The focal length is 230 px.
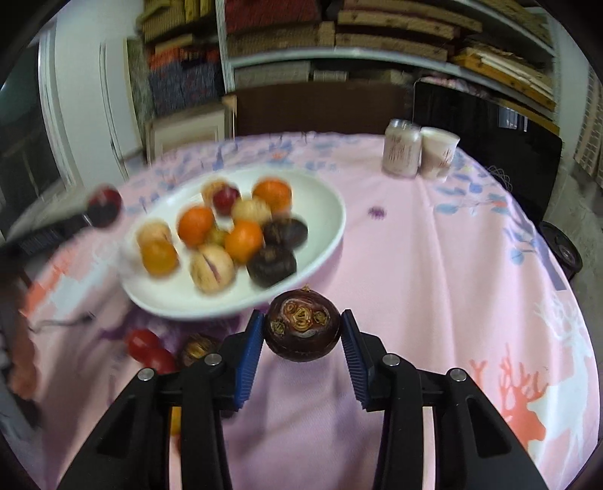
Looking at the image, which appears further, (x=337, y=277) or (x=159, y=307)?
(x=337, y=277)

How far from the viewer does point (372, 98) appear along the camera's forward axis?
2.781 feet

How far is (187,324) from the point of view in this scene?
0.591 ft

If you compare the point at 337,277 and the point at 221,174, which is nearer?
the point at 337,277

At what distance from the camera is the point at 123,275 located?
0.580 ft

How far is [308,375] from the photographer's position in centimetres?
14.8

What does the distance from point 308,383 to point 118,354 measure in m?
0.18

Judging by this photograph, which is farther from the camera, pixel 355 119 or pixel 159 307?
pixel 355 119

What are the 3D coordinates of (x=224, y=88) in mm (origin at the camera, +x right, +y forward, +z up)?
(-427, 962, 923)

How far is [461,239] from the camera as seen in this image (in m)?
0.23

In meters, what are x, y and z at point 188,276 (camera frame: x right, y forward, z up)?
(-0.113, 0.210, -0.019)

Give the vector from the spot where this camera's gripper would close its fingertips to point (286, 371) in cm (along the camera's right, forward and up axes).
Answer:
(-1.3, 2.2, -4.4)

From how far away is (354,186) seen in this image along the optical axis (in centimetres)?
33.5

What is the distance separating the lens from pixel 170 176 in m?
0.43

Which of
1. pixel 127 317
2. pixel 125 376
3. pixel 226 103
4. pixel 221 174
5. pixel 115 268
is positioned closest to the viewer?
pixel 125 376

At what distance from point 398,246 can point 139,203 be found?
441 mm

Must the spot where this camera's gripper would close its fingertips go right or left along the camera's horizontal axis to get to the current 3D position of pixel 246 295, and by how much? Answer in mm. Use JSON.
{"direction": "left", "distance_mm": 48}

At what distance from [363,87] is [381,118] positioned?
0.560ft

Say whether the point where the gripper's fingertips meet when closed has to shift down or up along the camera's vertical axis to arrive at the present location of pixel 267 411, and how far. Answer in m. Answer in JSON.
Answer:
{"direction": "down", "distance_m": 0.066}

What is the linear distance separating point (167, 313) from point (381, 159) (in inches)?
17.22

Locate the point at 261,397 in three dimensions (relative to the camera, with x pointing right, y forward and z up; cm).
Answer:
(-2.8, 13.7, -9.6)

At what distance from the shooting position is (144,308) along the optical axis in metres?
0.15

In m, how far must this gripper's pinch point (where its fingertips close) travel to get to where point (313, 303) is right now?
0.02

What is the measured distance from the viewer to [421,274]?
0.664 feet

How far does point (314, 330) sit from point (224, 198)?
0.694ft

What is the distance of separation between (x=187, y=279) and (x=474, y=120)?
1.19 meters

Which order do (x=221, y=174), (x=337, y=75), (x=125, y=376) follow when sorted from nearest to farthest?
(x=125, y=376)
(x=221, y=174)
(x=337, y=75)
